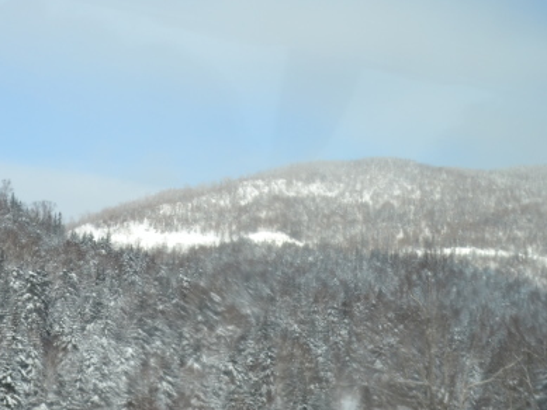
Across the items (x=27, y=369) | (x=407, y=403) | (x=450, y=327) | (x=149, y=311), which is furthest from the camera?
(x=149, y=311)

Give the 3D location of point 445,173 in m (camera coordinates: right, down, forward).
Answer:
(14.53, -2.83, 78.67)

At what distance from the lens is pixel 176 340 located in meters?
71.9

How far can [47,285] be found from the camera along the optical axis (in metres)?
77.4

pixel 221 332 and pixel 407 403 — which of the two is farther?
pixel 221 332

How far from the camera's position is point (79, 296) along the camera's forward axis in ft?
249

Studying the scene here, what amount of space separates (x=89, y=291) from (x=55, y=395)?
25.9 metres

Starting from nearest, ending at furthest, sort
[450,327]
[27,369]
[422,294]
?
1. [450,327]
2. [422,294]
3. [27,369]

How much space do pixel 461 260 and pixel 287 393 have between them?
23530 millimetres

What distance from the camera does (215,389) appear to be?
55.3 metres

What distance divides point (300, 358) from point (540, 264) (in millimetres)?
17233

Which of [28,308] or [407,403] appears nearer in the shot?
[407,403]

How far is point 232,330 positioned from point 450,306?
45.2 m

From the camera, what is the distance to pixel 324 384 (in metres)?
55.3

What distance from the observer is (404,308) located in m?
28.7

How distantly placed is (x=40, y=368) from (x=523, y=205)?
32.9 meters

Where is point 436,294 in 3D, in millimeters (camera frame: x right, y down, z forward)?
(4574, 2512, 26432)

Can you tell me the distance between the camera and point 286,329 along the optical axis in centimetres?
7015

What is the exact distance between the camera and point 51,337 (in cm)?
6737

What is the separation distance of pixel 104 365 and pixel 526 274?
26.4 meters

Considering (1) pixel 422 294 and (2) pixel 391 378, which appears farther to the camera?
(1) pixel 422 294

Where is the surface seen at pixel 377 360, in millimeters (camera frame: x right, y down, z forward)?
(3518, 5375, 32170)

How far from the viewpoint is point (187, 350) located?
226 ft
